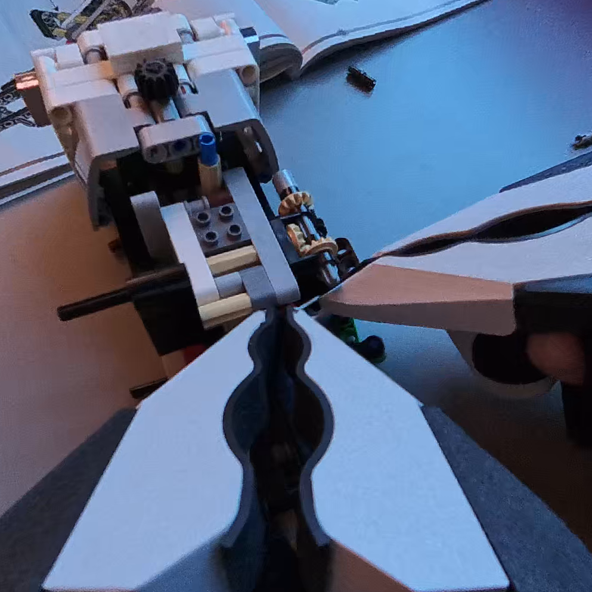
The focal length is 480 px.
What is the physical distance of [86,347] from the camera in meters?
0.18

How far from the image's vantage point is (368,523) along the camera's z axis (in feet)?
0.23

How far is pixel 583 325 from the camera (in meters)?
0.12

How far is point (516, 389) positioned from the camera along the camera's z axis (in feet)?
0.50

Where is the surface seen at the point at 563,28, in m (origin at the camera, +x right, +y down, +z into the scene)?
(0.154, -0.149, 0.309)

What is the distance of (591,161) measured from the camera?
159 mm

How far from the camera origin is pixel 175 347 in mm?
156

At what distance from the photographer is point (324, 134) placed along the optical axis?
9.96 inches

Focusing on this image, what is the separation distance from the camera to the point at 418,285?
0.14m

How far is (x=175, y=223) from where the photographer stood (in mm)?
158

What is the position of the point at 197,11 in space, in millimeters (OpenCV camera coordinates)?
(-49, -134, 257)
